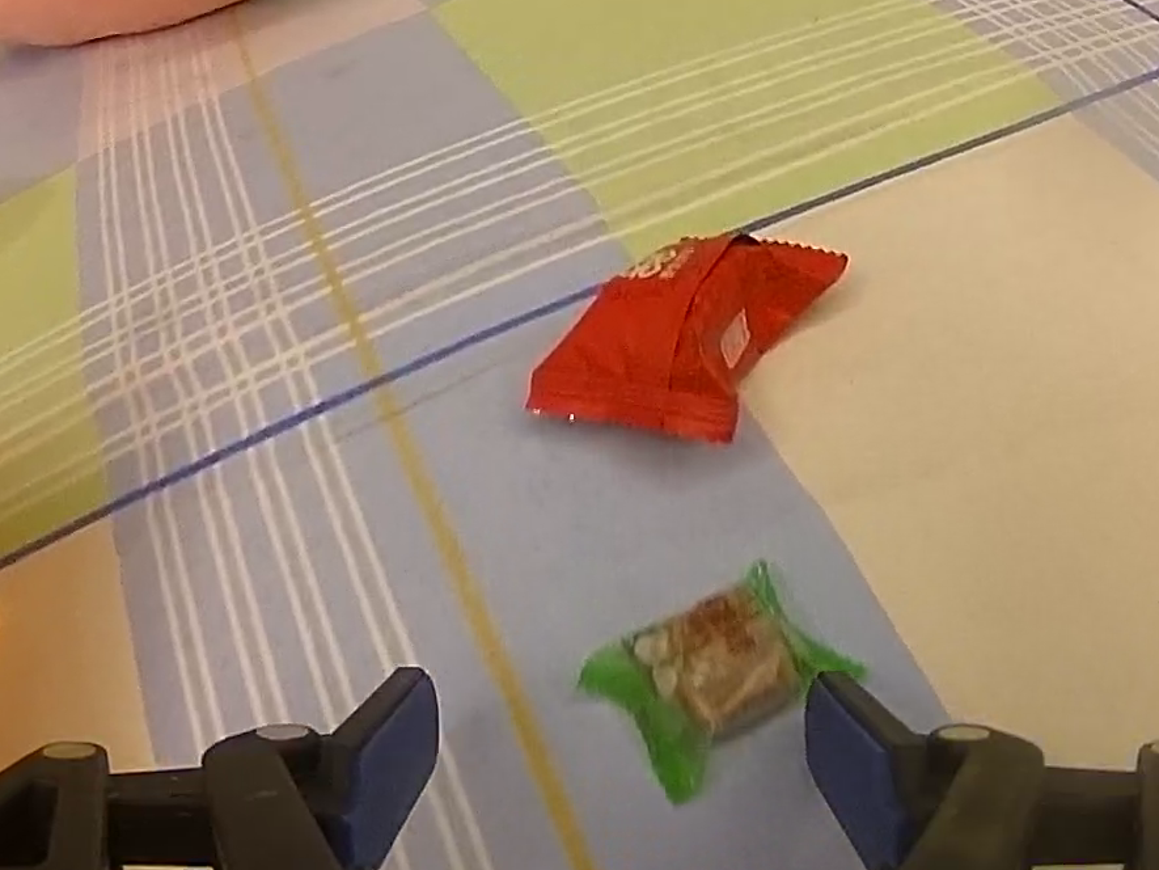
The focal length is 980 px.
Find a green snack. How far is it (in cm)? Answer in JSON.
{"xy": [720, 664], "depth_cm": 16.6}
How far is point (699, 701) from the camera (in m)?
0.164
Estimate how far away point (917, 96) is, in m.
0.275
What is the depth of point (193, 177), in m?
0.299
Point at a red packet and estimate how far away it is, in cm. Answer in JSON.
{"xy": [662, 351], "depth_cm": 20.0}
